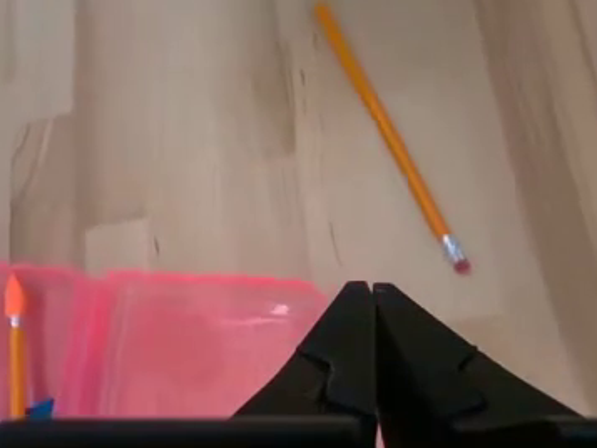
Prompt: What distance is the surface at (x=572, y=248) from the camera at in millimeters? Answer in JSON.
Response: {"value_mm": 255}

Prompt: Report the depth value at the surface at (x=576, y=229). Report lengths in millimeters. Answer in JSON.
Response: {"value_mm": 257}

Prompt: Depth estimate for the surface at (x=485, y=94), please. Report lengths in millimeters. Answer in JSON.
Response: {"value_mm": 284}

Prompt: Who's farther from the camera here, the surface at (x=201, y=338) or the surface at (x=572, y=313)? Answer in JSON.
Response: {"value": "surface at (x=201, y=338)"}

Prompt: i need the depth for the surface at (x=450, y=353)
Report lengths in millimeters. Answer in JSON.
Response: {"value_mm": 73}

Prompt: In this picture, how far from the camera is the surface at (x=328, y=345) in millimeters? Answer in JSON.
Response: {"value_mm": 76}

